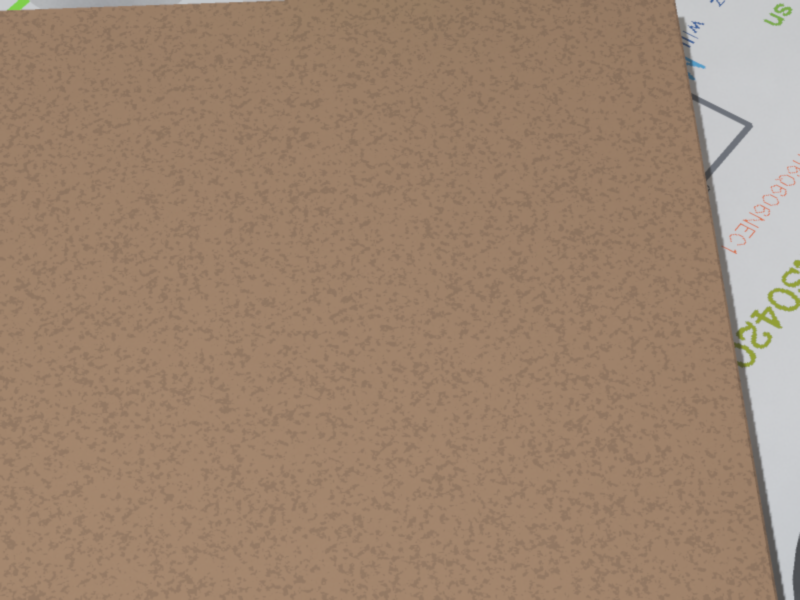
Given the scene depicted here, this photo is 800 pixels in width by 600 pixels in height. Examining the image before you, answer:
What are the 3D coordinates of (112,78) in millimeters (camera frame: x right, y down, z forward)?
(-88, -68, 744)

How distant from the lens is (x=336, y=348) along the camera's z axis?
2.225 ft

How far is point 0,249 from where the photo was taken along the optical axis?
0.701 metres

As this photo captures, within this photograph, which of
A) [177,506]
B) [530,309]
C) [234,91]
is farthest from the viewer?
[234,91]

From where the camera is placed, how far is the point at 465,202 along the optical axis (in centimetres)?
71.2

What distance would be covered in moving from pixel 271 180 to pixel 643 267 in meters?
0.113

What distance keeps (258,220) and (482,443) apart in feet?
0.335

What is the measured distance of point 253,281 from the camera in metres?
0.693

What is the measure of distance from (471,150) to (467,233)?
0.107 ft

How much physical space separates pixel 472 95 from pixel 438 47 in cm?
2.3

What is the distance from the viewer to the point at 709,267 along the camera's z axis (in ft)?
2.284

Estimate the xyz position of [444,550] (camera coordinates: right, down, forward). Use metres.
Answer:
(0.012, 0.066, 0.636)

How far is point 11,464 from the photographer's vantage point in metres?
0.654

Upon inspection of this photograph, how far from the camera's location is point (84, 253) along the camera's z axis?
2.297 feet

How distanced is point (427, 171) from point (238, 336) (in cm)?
8.2

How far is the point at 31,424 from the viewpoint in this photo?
0.662m

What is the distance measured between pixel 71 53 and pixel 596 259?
0.587ft

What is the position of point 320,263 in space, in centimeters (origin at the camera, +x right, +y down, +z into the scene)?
(-2.3, -1.0, 69.8)

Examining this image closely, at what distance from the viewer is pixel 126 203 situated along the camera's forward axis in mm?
712

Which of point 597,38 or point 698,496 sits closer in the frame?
point 698,496

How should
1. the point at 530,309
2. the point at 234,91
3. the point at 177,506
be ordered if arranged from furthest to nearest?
1. the point at 234,91
2. the point at 530,309
3. the point at 177,506

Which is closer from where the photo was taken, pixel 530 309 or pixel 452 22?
pixel 530 309
